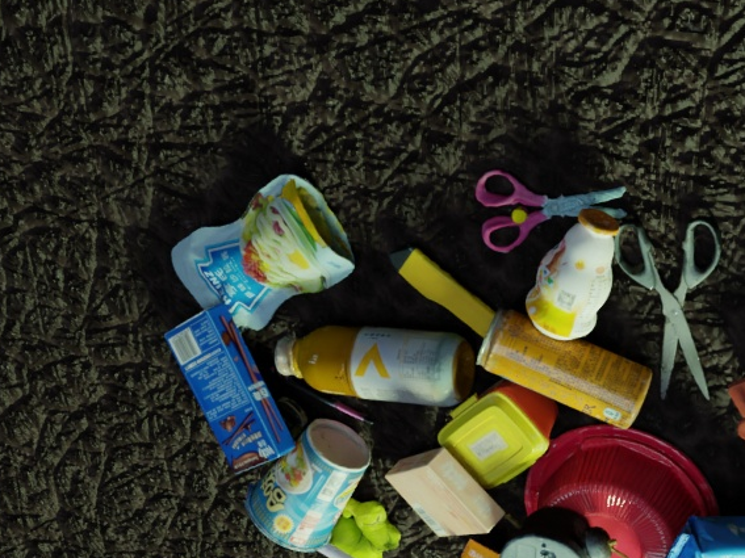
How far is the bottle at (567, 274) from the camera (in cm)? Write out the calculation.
Opposite edges: (605, 212), (547, 336)
Actual size parallel to the image plane ~ 11.4 cm
Size in pixels = sqrt((605 - 547)**2 + (336 - 212)**2) = 137 px
Focal length ~ 1210 px
Depth = focal length * actual size / size in pixels = 1210 * 11.4 / 137 = 100.7 cm
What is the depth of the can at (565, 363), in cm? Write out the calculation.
Opposite edges: (485, 336), (643, 404)
Actual size parallel to the image plane ~ 14.9 cm
Size in pixels = sqrt((643 - 485)**2 + (404 - 336)**2) = 172 px
Depth = focal length * actual size / size in pixels = 1210 * 14.9 / 172 = 104.8 cm
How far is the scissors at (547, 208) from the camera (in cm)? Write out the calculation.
Opposite edges: (480, 177), (621, 196)
Actual size parallel to the image plane ~ 11.9 cm
Size in pixels = sqrt((621 - 480)**2 + (196 - 177)**2) = 142 px
Depth = focal length * actual size / size in pixels = 1210 * 11.9 / 142 = 101.4 cm
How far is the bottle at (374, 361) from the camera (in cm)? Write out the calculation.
Opposite edges: (274, 354), (475, 373)
Actual size parallel to the image plane ~ 18.7 cm
Size in pixels = sqrt((475 - 274)**2 + (373 - 354)**2) = 202 px
Depth = focal length * actual size / size in pixels = 1210 * 18.7 / 202 = 112.0 cm
